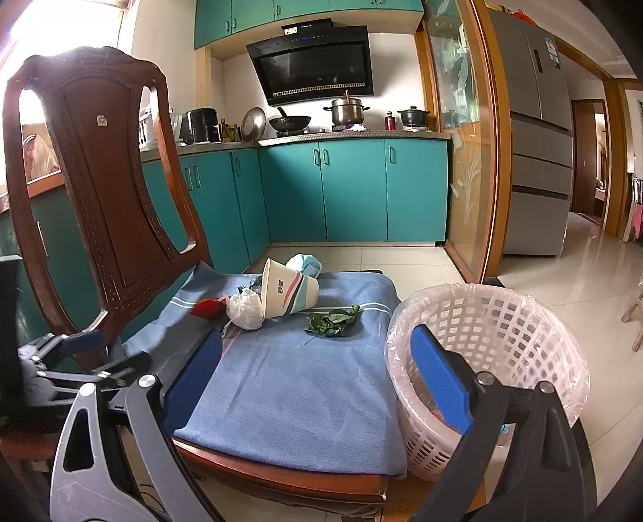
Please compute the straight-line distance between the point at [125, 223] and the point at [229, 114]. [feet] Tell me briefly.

Between the point at [125, 223] and the point at [229, 114], the distance is 6.6 ft.

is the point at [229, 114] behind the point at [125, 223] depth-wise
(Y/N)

Y.

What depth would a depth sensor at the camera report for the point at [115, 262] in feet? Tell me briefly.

Along the camera's viewing axis, the point at [115, 262] is 1.0 ft out.

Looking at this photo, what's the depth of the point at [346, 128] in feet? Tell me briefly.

The estimated depth of the point at [346, 128] from the camera is 5.1 ft.

